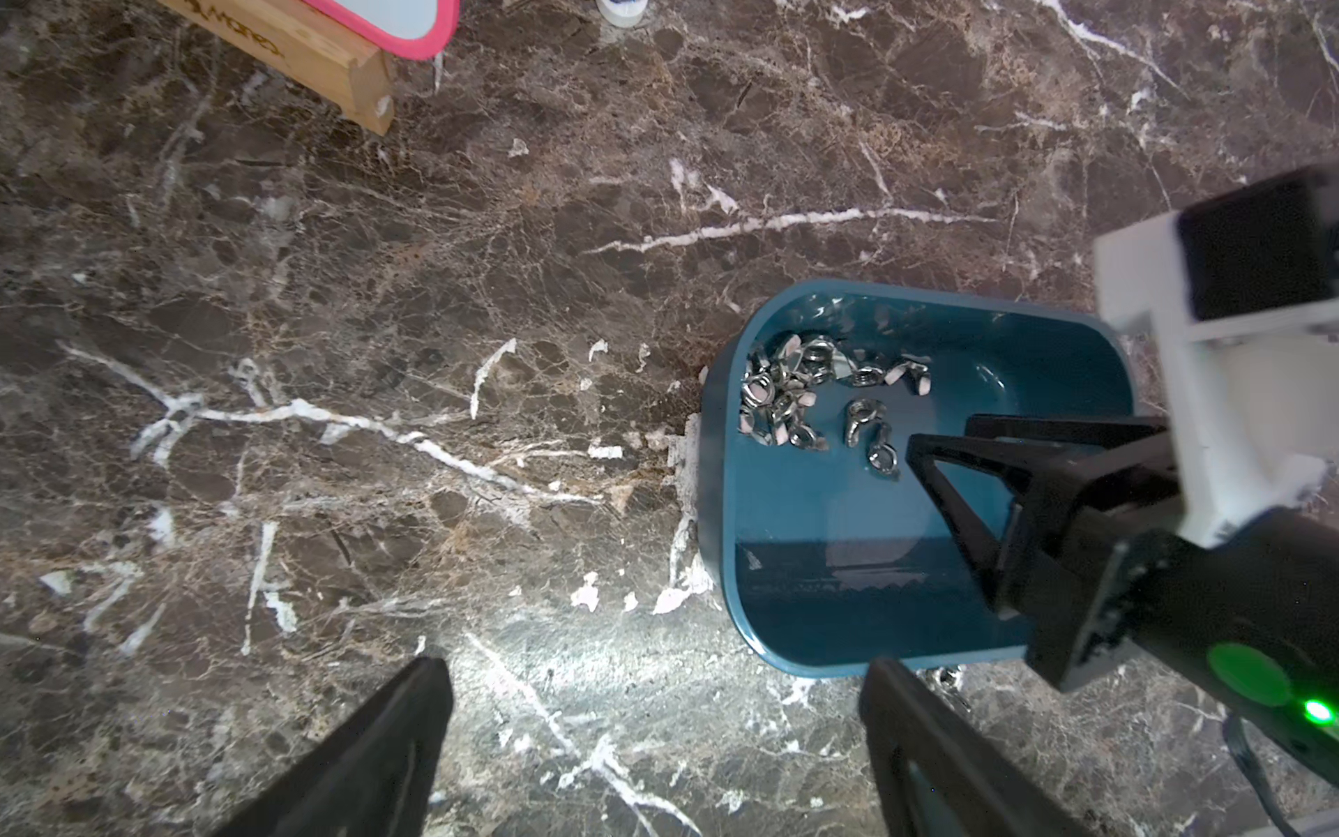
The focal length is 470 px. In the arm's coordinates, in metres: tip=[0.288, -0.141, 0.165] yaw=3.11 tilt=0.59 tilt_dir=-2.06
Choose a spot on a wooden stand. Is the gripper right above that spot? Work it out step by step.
Wooden stand: at (286, 33)
Going straight down, the gripper lands at: (570, 537)
Offset right in the image ≈ -0.105 m
Offset up in the image ≈ 0.176 m
Image right, in the arm's axes = (cos(yaw), sin(yaw)) = (cos(3.11), sin(3.11)) = (-1.000, 0.032)
Image up, in the arm's axes = (-sin(yaw), cos(yaw)) = (-0.032, -1.000)
Move = offset right × image right + offset up × image up = -0.105 × (-1.000, 0.032) + 0.176 × (-0.032, -1.000) = (0.099, -0.179) m
Goal = tip + move = (0.288, -0.141) + (0.099, -0.179) = (0.387, -0.320) m
Length of the move = √(0.099² + (-0.179)²) = 0.205 m
Lined up (within 0.02 m)? 0.205 ≥ 0.02, so no
